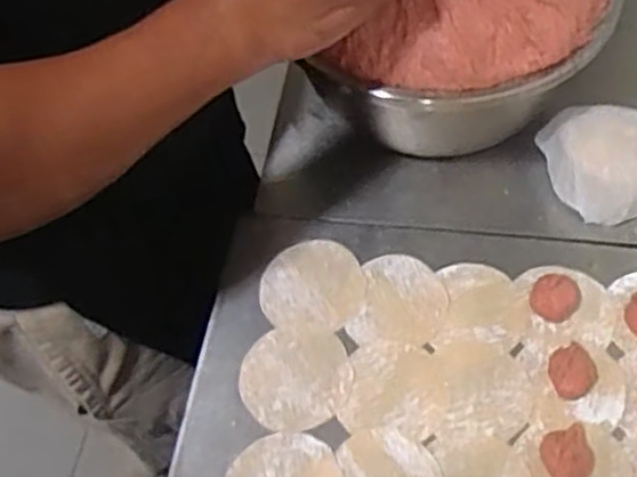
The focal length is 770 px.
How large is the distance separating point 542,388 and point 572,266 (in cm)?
10.4

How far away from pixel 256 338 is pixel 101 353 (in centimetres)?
17.8

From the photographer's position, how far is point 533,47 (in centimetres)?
54.5

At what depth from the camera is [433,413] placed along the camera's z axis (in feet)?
1.81

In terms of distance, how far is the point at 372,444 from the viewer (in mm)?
546

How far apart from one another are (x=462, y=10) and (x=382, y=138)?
13.1cm

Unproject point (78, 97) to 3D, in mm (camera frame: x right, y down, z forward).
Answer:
(-134, -79, 445)

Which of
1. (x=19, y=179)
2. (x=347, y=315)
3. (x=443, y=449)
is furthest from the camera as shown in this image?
(x=347, y=315)

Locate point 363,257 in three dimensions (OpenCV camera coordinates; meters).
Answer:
(0.037, 0.016, 0.633)

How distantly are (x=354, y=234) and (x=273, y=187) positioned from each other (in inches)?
3.33

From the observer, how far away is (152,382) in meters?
0.76

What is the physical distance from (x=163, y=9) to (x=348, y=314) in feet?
0.86

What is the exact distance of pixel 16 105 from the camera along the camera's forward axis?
42.2cm

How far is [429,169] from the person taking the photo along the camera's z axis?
662 mm

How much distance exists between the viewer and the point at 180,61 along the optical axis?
1.552 feet

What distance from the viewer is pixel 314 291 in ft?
2.02

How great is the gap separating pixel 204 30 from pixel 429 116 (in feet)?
0.63

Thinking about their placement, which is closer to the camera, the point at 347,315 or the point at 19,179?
the point at 19,179

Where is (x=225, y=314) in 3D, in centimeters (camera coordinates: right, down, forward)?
(-7.3, 6.0, 61.4)

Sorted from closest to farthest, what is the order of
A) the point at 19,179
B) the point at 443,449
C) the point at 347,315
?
the point at 19,179 → the point at 443,449 → the point at 347,315

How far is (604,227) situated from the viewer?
2.031 feet

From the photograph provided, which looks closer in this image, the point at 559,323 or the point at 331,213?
the point at 559,323

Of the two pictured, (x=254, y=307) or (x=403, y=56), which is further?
(x=254, y=307)
